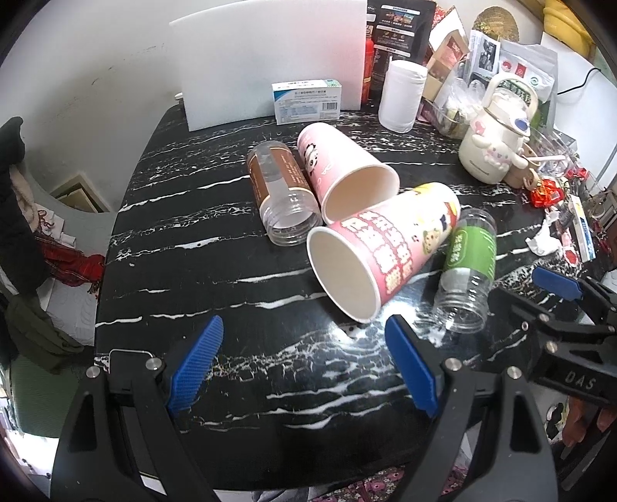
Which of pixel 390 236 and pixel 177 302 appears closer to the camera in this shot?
pixel 390 236

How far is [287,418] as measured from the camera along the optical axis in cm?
17.0

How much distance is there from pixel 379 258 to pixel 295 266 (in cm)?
10.9

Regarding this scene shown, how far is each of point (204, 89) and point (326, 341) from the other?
459 millimetres

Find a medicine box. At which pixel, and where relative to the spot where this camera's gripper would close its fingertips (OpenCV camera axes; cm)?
(306, 100), offset (0.4, -29.1, 22.9)

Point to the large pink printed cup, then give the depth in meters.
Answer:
(385, 247), 0.163 meters

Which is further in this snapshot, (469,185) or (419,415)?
(469,185)

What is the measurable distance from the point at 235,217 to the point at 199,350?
0.215 m

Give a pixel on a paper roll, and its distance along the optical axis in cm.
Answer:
(401, 94), 32.3 cm

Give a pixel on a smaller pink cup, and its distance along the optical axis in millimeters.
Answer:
(343,173), 202 millimeters

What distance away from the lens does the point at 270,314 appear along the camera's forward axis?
0.221 meters

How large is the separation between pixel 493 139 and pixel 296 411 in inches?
16.61

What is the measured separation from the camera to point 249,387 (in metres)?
0.184

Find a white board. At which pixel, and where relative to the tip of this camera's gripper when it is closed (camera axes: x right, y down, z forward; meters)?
(269, 58), offset (-0.061, -0.371, 0.188)

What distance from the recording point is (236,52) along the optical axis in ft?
0.988

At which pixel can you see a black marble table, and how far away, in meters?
[185, 270], 0.246 meters

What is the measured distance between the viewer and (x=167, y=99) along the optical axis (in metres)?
0.478

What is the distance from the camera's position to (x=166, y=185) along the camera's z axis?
0.323 meters

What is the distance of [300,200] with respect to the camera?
223mm

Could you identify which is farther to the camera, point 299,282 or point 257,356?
point 299,282

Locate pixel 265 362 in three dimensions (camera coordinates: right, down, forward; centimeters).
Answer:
(-3.5, 10.5, 19.7)

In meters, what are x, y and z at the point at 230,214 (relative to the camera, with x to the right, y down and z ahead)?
(-0.093, -0.041, 0.285)

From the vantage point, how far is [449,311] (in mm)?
201
